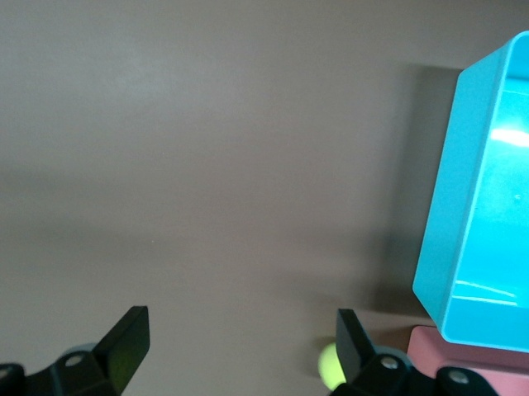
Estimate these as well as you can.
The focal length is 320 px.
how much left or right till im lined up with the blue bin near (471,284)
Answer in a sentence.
The lateral offset of the blue bin near (471,284) from the gripper fingertips is 298 millimeters right.
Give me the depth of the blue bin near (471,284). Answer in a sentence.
The blue bin near (471,284) is at a depth of 439 millimeters.
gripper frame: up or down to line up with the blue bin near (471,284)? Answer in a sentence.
To aim directly at the blue bin near (471,284), the end effector must shift, in its own frame, down.
